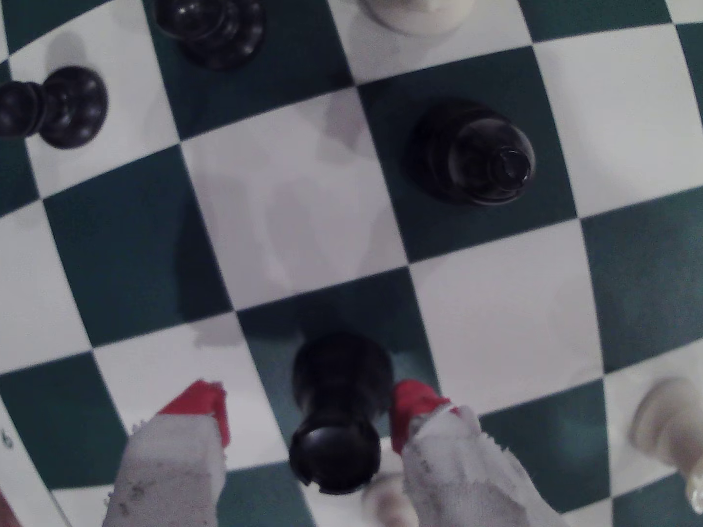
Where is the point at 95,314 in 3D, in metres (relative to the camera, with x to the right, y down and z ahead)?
(-0.057, 0.011, 0.124)

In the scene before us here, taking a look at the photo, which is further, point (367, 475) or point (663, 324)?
point (663, 324)

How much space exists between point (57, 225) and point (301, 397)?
0.066 meters

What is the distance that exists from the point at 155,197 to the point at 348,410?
59mm

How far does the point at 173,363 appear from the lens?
12.6 centimetres

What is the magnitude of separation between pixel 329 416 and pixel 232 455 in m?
0.048

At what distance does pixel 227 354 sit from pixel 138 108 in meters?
0.055

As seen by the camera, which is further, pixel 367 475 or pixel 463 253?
pixel 463 253

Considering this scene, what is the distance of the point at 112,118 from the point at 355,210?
54 millimetres

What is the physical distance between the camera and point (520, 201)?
11.4 centimetres

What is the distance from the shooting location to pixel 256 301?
0.399 feet

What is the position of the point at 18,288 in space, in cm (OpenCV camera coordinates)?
(-7.9, 0.5, 12.4)

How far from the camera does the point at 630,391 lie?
12.2 cm

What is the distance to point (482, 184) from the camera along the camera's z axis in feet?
0.259

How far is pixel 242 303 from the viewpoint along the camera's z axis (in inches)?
4.79

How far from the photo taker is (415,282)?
119mm

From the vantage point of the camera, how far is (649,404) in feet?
0.394

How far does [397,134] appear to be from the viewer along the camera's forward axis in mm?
113

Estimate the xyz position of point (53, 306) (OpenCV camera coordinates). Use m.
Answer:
(-0.069, 0.010, 0.124)
